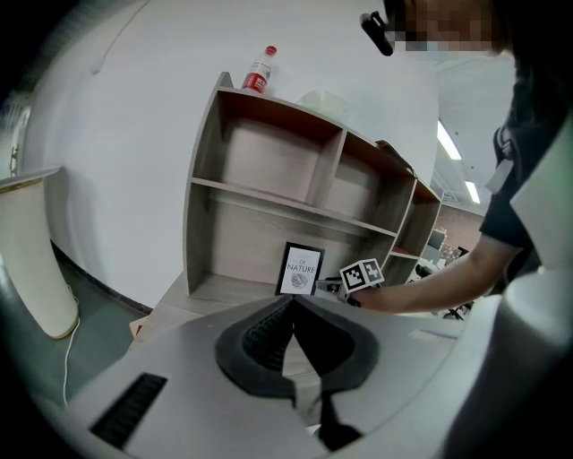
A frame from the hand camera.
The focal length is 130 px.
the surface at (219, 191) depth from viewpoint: 379 mm
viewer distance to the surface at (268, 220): 445 mm
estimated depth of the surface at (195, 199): 293 mm
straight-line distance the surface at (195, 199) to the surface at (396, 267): 890 mm
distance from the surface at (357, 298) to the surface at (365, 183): 406 mm
